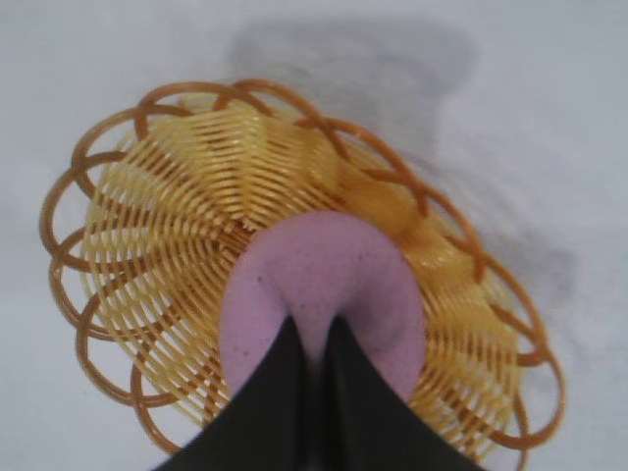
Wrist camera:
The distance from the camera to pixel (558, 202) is 19.6 cm.
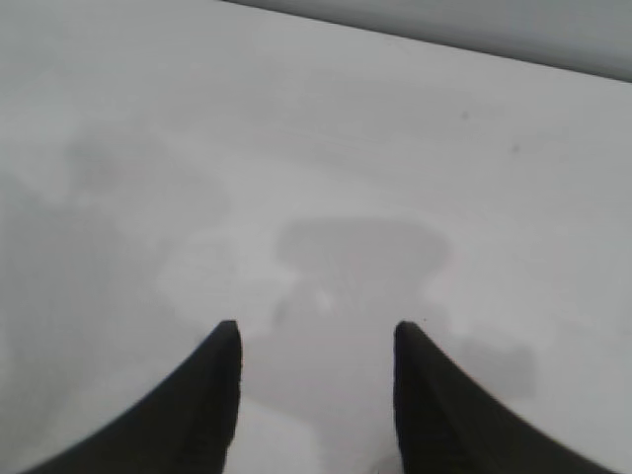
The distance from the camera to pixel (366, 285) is 28.1 cm.
